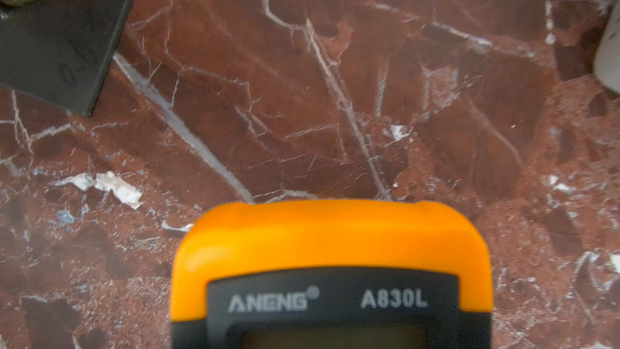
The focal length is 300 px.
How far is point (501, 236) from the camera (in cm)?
19.6
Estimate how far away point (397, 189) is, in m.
0.194
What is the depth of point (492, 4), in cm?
20.0
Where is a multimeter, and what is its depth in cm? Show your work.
Position in the image: (332, 300)
Edge pixels: (172, 325), (490, 325)
Span in the image = 490 - 172 = 318 px
Real span ≈ 6.4 cm
Distance from the camera = focal length · real span / span in the image = 300 · 6.4 / 318 = 6.0 cm
